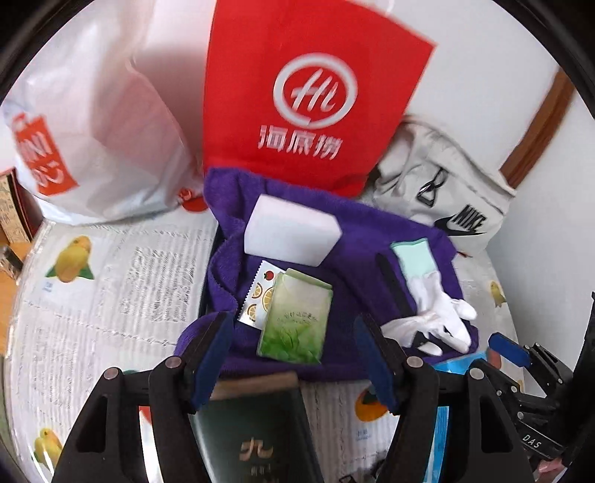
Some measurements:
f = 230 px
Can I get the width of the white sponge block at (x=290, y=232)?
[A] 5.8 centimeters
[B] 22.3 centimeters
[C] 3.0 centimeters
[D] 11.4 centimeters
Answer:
A
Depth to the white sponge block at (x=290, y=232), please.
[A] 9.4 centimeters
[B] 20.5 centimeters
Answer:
B
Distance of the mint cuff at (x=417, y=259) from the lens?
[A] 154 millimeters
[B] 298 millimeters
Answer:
B
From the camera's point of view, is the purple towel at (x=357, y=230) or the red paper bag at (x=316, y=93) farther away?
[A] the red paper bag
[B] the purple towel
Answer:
B
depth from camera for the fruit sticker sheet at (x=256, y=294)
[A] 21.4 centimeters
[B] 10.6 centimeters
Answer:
A
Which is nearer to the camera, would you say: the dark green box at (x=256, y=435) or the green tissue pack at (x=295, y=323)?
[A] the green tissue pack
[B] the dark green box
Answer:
B
